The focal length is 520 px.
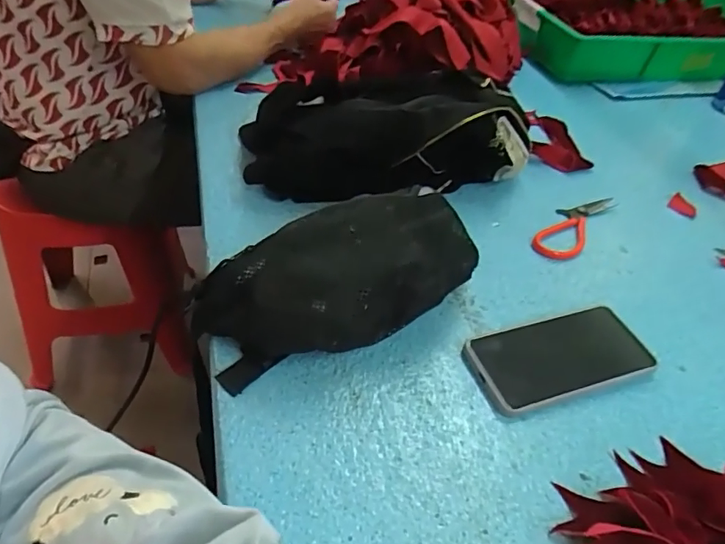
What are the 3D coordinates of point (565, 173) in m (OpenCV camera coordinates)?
(0.271, -0.131, 0.705)

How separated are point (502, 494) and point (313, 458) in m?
0.14

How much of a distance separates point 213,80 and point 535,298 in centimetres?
50.8

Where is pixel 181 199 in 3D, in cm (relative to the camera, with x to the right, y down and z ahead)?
(-32.0, -12.8, 89.8)

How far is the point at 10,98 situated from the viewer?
700mm

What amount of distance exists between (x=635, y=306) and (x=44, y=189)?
0.89m

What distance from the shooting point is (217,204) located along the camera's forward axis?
56.8 centimetres

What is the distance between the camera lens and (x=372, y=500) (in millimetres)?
369

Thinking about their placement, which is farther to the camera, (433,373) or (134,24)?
(134,24)

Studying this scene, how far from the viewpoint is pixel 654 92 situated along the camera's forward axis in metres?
0.92

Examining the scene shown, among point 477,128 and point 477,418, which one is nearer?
point 477,418

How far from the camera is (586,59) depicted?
0.89 metres

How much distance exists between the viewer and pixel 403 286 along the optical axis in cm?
42.2

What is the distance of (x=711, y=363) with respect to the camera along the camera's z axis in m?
0.50

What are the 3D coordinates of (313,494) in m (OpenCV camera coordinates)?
(-0.035, 0.158, 0.365)

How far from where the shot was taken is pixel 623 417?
1.455 ft

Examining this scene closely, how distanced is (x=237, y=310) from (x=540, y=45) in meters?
0.78

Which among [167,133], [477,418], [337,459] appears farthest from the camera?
[167,133]

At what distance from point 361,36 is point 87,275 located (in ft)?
3.41

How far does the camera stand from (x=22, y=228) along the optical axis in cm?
86.3

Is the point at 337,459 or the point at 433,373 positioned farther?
the point at 433,373

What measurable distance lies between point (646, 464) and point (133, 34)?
2.285ft

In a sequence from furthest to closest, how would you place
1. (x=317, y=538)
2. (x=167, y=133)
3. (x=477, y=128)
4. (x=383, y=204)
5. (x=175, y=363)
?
(x=175, y=363) > (x=167, y=133) > (x=477, y=128) > (x=383, y=204) > (x=317, y=538)
